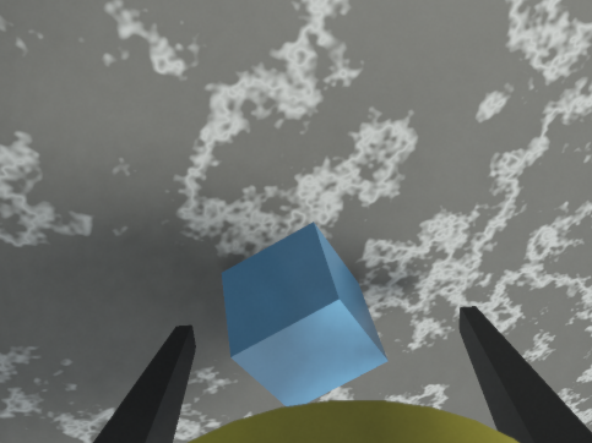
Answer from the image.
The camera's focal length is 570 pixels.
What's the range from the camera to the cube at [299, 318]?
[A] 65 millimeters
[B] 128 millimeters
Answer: B
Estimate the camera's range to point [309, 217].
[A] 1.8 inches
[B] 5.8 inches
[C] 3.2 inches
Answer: B
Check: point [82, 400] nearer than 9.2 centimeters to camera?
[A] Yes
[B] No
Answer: B
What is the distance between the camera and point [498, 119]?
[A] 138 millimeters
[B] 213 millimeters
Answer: A
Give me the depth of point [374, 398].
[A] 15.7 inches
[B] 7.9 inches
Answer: B
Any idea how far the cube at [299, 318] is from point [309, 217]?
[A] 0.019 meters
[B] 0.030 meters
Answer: B
